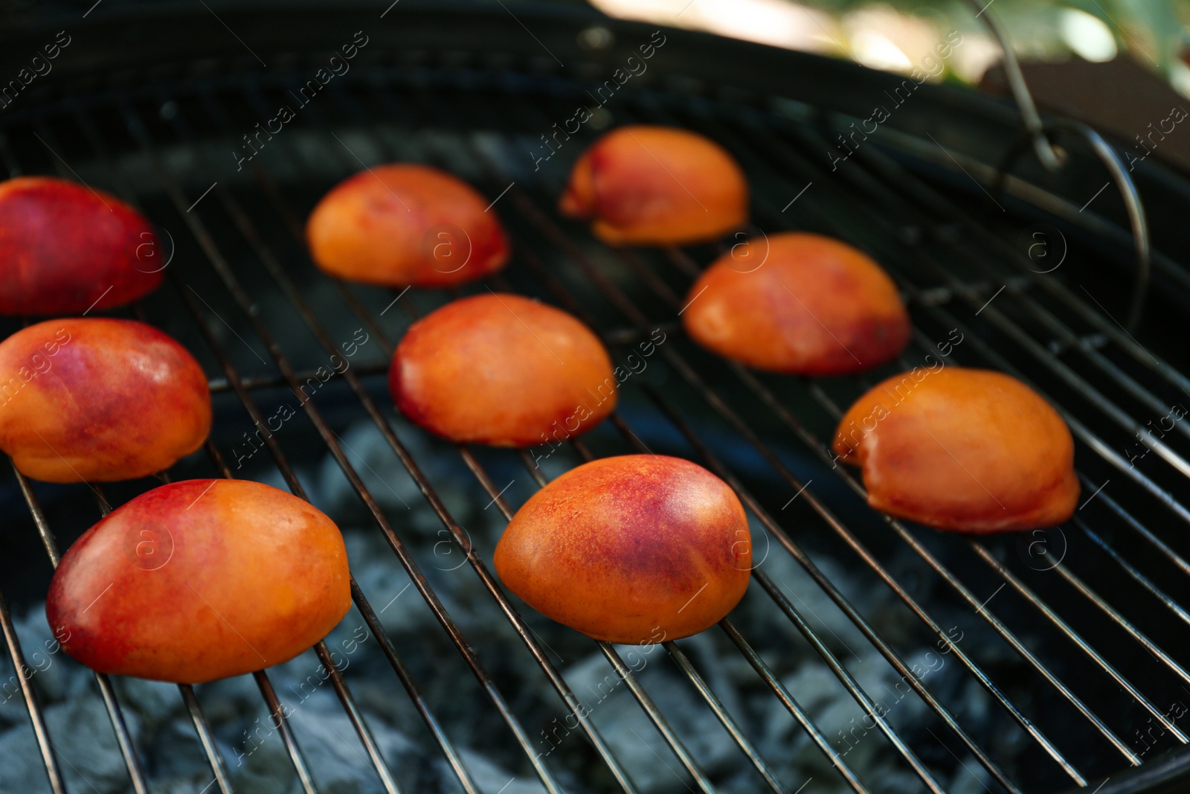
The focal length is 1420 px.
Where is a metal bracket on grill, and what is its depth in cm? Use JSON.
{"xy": [1124, 193], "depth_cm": 43.1}
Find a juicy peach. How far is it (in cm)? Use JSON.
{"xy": [200, 583], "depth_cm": 33.4}
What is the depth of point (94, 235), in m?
0.434
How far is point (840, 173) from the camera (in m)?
0.525
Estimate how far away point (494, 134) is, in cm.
54.5
